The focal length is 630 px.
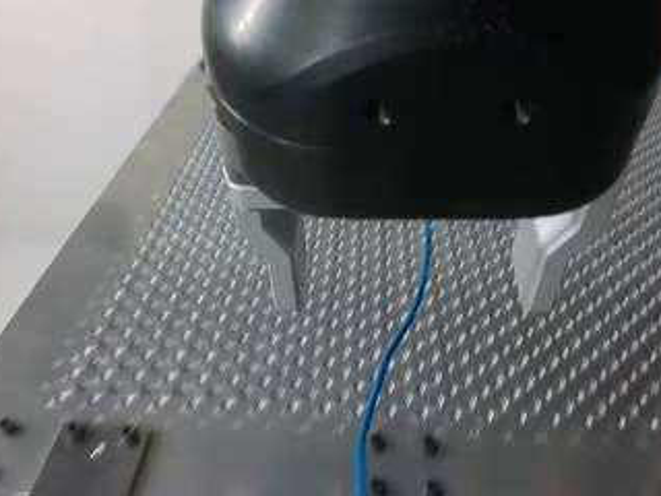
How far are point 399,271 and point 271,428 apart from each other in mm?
182

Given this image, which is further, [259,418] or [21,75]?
[21,75]

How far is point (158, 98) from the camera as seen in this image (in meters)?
1.457

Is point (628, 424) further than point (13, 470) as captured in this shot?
Yes

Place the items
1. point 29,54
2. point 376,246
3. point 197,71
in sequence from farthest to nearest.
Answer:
point 29,54 > point 197,71 > point 376,246

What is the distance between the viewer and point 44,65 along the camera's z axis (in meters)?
1.439

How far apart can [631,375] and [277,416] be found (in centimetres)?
23.4

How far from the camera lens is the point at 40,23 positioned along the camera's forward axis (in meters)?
1.384

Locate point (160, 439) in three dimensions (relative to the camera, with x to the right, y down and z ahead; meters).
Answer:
(-0.098, 0.110, 0.364)

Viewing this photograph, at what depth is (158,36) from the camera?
1368mm

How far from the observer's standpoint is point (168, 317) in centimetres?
45.2

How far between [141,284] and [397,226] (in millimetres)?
221

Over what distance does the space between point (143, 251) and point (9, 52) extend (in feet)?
3.753

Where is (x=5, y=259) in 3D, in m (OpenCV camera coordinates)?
(-0.843, 0.031, 1.686)

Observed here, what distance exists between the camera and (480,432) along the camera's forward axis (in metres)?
0.367

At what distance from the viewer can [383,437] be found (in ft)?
1.192

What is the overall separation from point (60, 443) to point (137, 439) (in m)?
0.041

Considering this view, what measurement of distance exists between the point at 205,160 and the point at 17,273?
3.910 feet

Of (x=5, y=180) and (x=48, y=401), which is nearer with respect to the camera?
(x=48, y=401)

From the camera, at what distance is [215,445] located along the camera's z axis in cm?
36.1

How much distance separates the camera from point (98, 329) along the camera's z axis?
0.442m

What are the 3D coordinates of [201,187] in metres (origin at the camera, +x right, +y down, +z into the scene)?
(-0.123, -0.058, 0.610)

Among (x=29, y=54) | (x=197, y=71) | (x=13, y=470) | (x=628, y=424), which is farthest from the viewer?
(x=29, y=54)
